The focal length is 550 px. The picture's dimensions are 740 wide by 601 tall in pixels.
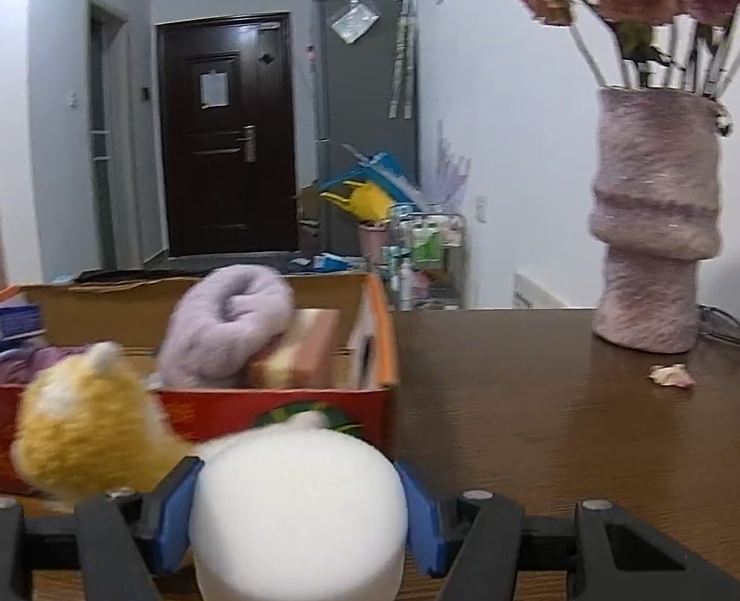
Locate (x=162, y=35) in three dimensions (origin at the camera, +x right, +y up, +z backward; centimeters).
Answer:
(-174.3, 237.3, -420.5)

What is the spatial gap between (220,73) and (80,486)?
4.811 meters

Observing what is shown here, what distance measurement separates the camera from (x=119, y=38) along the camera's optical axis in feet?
11.486

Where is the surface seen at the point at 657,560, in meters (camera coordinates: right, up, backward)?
(0.047, -0.040, -0.073)

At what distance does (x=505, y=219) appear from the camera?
161.2 centimetres

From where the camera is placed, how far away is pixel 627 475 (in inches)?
11.38

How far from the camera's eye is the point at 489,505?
9.4 cm

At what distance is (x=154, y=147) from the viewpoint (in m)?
4.399

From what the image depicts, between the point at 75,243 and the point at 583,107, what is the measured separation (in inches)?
113.33

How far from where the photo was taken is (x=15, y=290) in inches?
16.89

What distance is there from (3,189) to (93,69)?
1340 millimetres

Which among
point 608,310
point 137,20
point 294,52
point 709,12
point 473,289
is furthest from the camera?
point 294,52

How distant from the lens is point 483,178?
1.797 meters

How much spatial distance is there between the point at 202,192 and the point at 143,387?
476.2cm

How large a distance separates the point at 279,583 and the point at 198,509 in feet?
0.081

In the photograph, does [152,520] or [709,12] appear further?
[709,12]

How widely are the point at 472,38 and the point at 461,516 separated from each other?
1939mm

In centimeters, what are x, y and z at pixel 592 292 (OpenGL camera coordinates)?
(45.6, 2.2, -106.8)

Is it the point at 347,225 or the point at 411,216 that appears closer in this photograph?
the point at 411,216

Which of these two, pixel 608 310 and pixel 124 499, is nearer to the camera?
pixel 124 499

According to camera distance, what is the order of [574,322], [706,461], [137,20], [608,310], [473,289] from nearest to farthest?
[706,461] → [608,310] → [574,322] → [473,289] → [137,20]

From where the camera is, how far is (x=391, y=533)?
4.26 inches

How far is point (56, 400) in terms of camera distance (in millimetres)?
170
